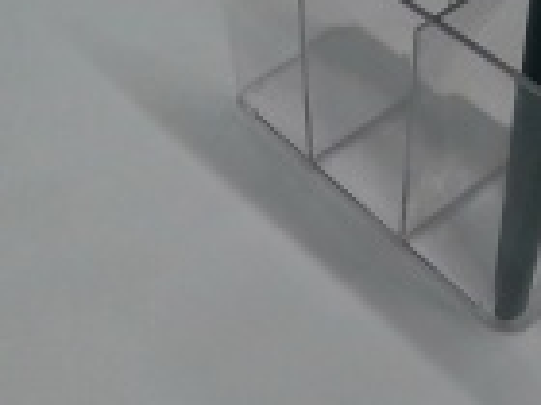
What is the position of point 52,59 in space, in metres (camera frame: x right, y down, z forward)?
(-0.079, -0.052, 0.313)

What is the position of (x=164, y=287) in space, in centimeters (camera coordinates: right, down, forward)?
(-3.1, 2.5, 24.5)

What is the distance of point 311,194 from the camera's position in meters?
0.263

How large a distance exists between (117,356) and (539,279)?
0.375 ft

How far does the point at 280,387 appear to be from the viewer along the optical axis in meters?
0.221

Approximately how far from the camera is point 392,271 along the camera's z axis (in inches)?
9.55

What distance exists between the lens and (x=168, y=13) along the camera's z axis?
32.5 cm

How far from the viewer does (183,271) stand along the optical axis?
0.814 feet

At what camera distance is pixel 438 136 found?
19.9 centimetres

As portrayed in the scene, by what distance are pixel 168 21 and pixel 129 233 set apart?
0.099 metres

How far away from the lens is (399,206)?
23.5cm

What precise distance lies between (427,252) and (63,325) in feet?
0.346

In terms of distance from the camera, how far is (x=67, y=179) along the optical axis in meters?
0.275

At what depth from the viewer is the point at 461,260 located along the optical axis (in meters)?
0.224

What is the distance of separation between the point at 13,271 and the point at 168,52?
102 millimetres

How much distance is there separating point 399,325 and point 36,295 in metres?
0.106

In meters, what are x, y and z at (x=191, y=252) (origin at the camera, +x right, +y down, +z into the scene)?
(-0.023, 0.015, 0.252)
